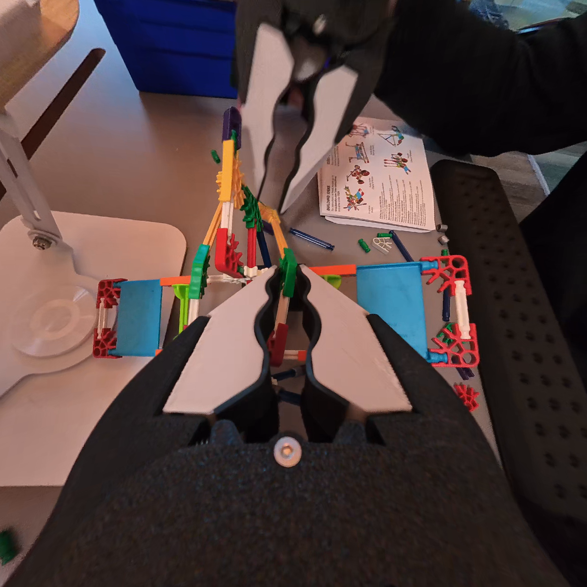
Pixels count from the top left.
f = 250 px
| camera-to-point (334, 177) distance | 12.5 inches. |
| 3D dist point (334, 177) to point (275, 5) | 7.3 inches. |
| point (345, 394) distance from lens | 2.6 inches. |
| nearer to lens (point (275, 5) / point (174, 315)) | Point (275, 5). |
